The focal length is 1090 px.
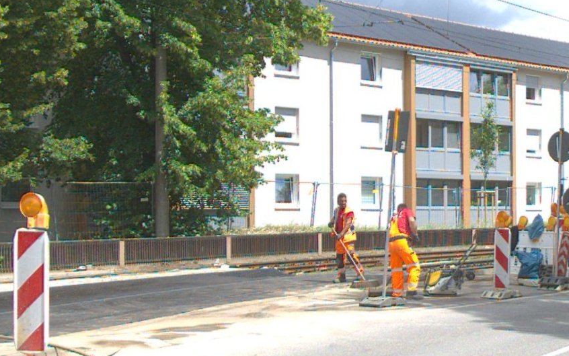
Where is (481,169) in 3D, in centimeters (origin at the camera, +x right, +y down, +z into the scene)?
(944, -38, 5163)

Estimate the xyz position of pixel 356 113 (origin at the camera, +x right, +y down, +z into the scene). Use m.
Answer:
(3.10, -2.69, 47.25)

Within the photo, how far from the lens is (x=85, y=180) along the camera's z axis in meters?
34.3

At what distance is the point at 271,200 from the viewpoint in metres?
44.3

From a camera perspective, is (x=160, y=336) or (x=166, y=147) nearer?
(x=160, y=336)

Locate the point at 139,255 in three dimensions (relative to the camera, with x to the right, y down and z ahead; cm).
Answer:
(-347, 179, 2696)

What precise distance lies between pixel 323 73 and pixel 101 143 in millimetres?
15102

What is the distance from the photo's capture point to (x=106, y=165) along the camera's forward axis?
31824 mm

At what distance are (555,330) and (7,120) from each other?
15798 mm

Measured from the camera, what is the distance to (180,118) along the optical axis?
30.2 m

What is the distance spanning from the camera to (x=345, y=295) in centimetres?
1874

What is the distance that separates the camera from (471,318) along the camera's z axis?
15.1 meters

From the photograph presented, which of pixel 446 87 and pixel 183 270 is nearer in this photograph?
pixel 183 270

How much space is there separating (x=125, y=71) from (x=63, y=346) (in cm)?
2106

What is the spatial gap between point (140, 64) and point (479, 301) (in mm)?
17685

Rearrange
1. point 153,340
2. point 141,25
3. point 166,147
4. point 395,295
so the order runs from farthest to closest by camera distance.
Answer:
point 166,147, point 141,25, point 395,295, point 153,340

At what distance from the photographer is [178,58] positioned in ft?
103

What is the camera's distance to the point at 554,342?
12.6 meters

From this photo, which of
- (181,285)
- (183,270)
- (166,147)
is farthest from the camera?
(166,147)

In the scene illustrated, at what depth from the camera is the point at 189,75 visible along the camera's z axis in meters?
32.6

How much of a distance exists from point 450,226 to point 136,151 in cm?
1396

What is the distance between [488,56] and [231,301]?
37.9 meters

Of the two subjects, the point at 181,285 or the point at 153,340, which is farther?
the point at 181,285
